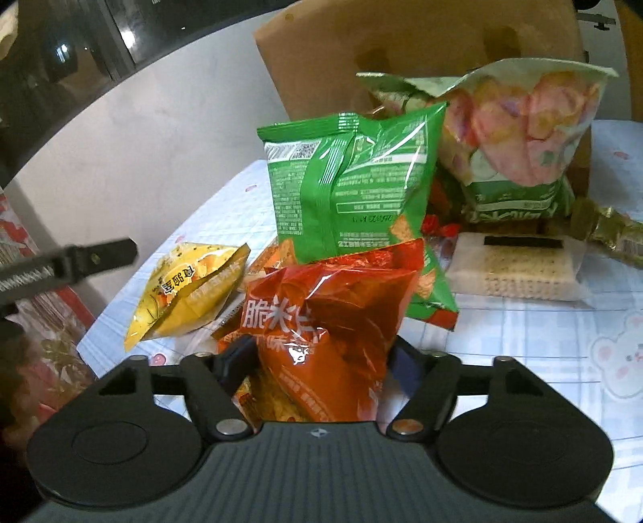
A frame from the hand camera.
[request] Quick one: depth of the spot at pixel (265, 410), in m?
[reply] 0.109 metres, roughly.
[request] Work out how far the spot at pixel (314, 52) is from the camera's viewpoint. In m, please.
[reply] Its depth is about 0.222 metres.
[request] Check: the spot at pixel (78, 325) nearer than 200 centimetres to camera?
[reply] Yes.
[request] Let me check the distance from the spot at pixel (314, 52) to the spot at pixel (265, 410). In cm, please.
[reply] It comes to 27.6 centimetres.
